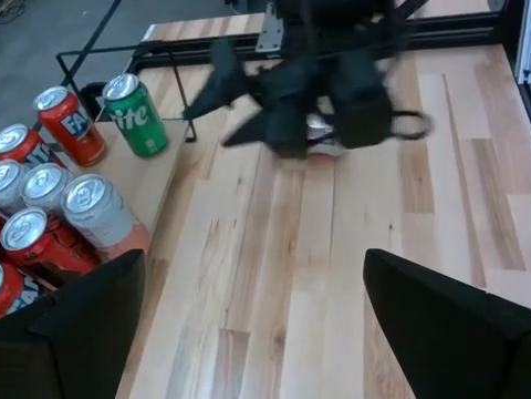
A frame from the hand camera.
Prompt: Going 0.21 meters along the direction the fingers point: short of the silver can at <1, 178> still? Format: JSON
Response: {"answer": true}

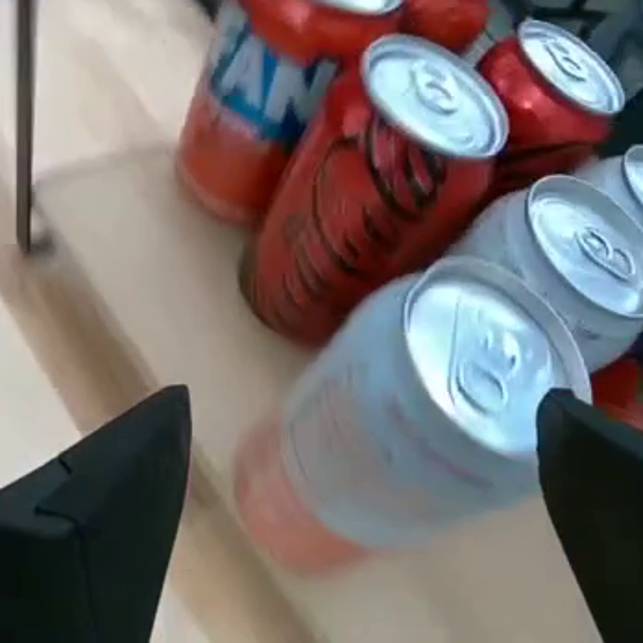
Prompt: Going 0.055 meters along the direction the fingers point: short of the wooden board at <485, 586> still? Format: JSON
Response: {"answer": true}

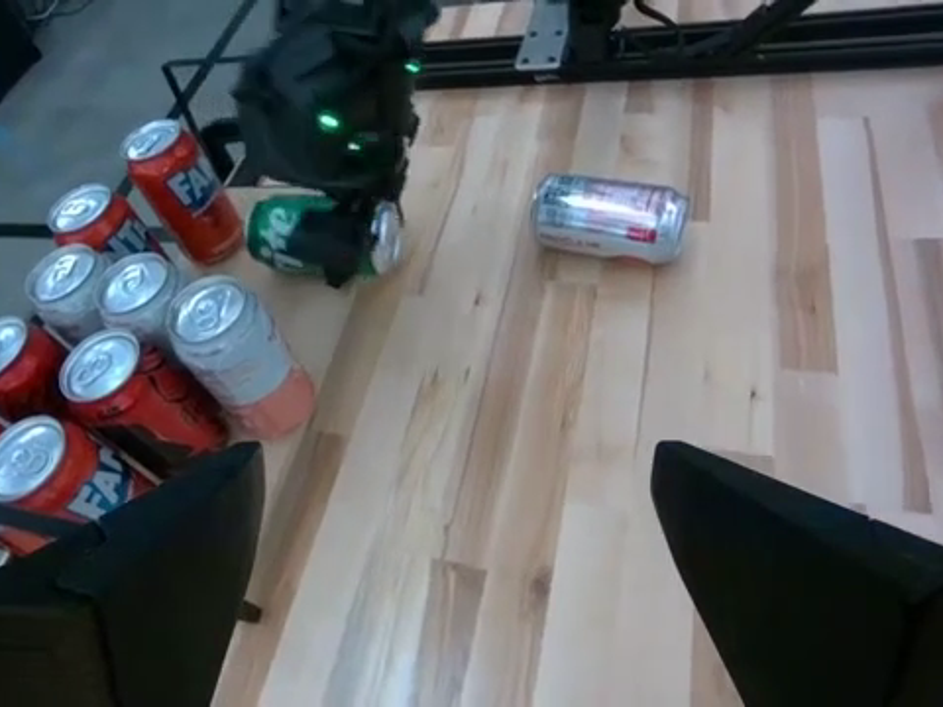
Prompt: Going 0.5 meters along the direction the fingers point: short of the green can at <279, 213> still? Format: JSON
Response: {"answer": false}

